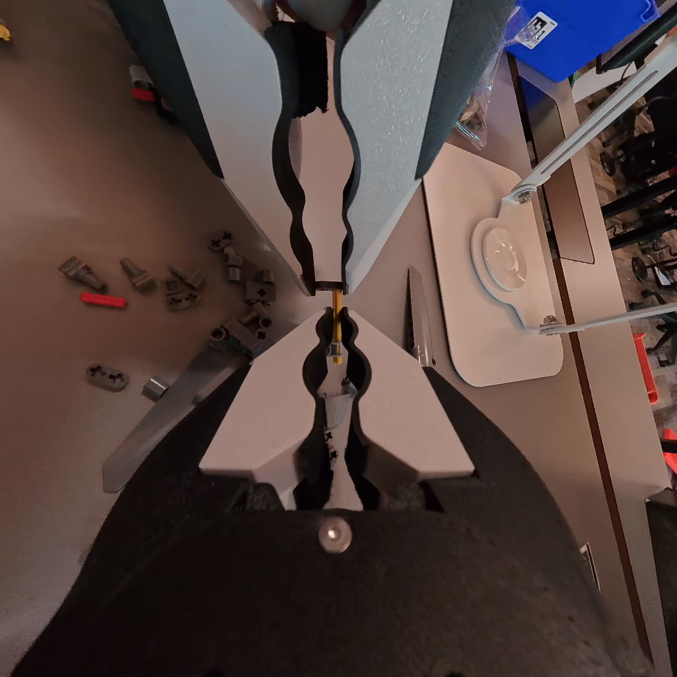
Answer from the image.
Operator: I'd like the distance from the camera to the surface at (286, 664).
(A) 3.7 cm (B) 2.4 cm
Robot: (A) 3.7 cm
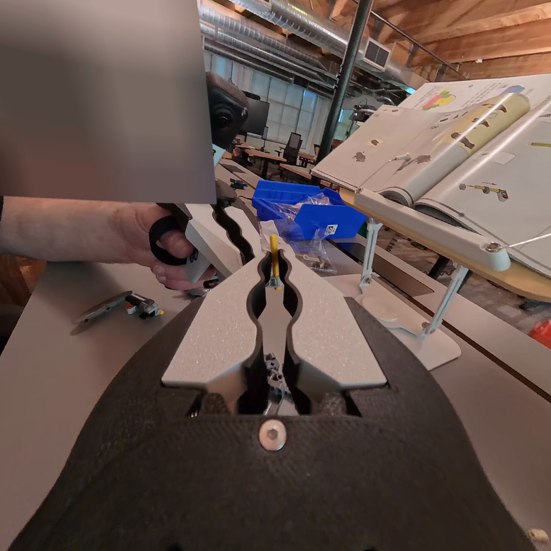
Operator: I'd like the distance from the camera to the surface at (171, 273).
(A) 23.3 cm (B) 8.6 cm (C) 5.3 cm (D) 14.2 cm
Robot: (A) 23.3 cm
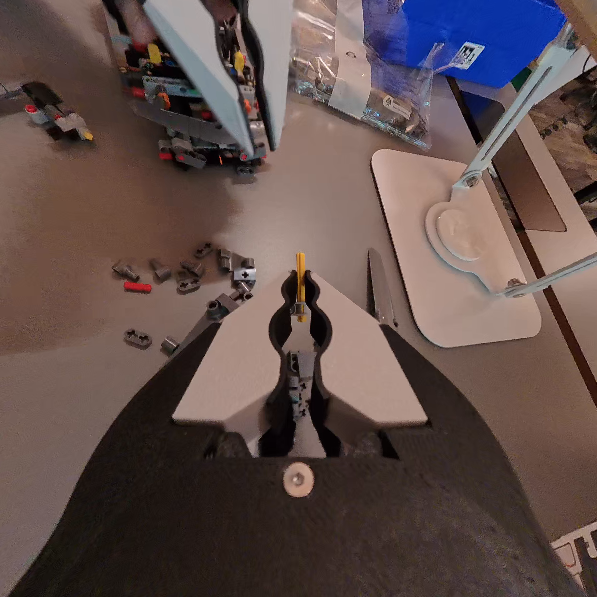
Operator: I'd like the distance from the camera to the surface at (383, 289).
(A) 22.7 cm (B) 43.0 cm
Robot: (A) 22.7 cm
